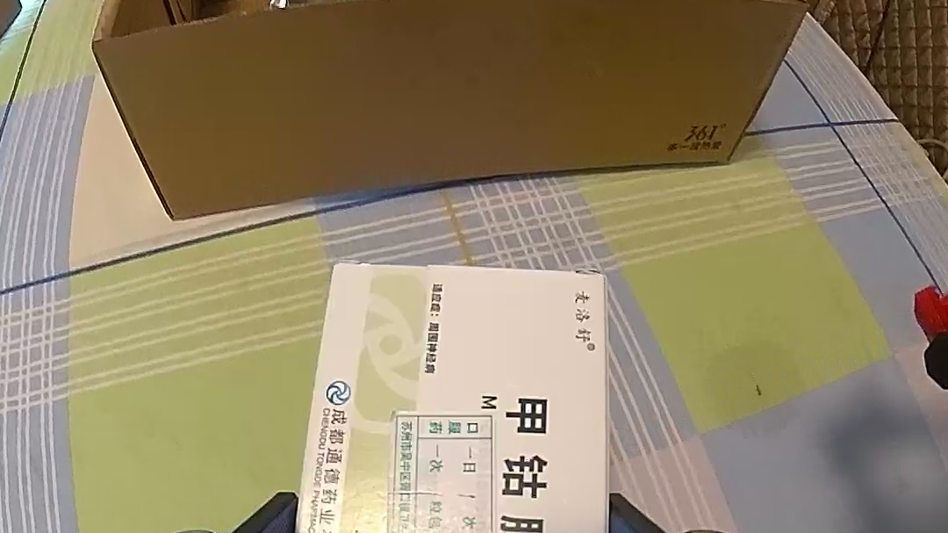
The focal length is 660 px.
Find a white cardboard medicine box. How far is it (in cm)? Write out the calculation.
Position in the image: (464, 437)
Edge pixels: (302, 479), (606, 491)
Apparent size = sqrt((606 - 302)^2 + (491 - 479)^2) = 304 px
True size ≈ 6.8 cm
Distance from the camera = focal length * true size / apparent size = 660 * 6.8 / 304 = 14.8 cm
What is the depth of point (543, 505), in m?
0.14
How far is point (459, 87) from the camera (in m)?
0.29
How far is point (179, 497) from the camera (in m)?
0.27
